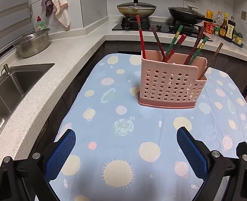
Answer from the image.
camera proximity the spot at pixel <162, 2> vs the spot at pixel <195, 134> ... The spot at pixel <195, 134>.
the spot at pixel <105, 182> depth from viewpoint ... 22cm.
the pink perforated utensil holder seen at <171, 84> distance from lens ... 29cm.
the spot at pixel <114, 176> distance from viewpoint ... 22cm.
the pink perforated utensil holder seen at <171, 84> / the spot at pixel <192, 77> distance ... 6cm.
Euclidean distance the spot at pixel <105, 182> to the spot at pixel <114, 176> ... 2cm.
